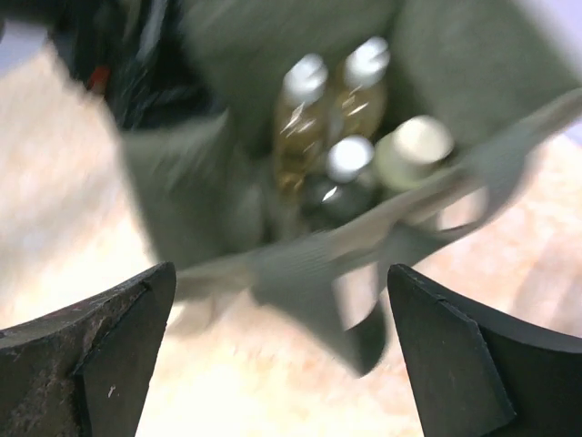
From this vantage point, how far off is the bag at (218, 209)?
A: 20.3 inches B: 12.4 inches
B

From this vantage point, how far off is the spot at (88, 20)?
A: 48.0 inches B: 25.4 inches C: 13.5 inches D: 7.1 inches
D

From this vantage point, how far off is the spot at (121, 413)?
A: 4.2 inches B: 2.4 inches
A

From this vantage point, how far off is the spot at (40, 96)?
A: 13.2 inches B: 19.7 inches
B

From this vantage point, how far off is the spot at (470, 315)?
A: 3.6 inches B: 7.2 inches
A

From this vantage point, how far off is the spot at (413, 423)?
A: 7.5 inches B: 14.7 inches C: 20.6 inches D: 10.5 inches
B

